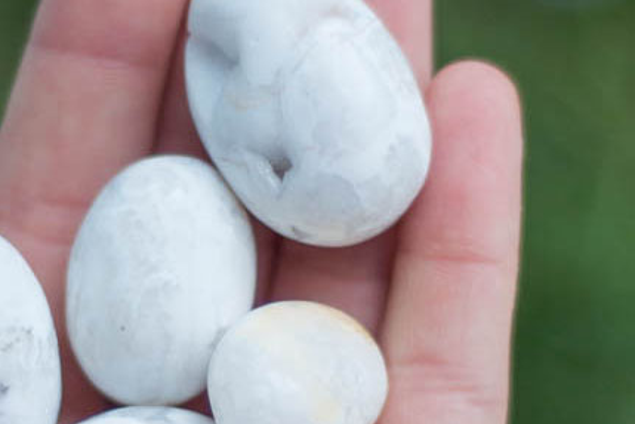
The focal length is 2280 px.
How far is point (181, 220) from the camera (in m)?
0.25
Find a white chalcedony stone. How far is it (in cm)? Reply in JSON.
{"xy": [304, 100], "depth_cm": 25.2}
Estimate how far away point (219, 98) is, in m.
0.26
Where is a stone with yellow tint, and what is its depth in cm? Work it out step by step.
Pixel: (296, 384)
Opposite edges: (213, 412), (382, 356)
Apparent size = √((382 - 213)² + (412 - 356)²) = 178 px
True size ≈ 1.9 cm
Depth = focal length · true size / apparent size = 2280 · 1.9 / 178 = 24.3 cm
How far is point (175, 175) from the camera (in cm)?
25.7
